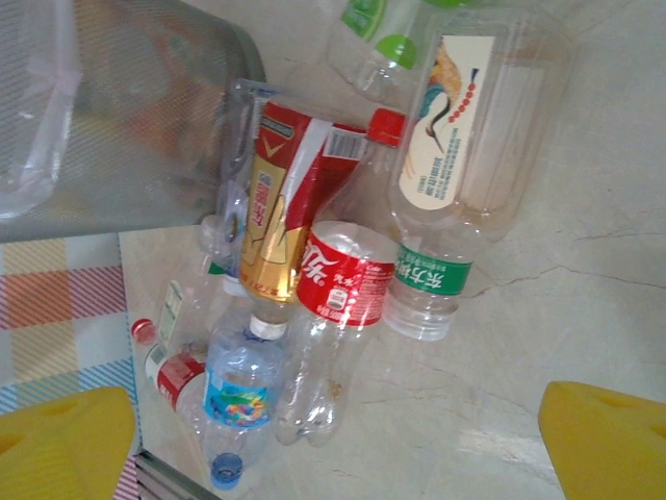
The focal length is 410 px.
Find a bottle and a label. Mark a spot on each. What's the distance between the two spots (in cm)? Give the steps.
Bottle: at (350, 249), depth ≈ 23.7 cm
Label: at (433, 169), depth ≈ 19.1 cm
Difference in the image plane ≈ 5.2 cm
Depth difference = 23.7 - 19.1 = 4.6 cm
Total distance = √(difference in the image plane² + depth difference²) = √(5.2² + 4.6²) = 6.9 cm
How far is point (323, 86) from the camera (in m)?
0.32
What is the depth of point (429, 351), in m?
0.27
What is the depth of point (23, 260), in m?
0.67
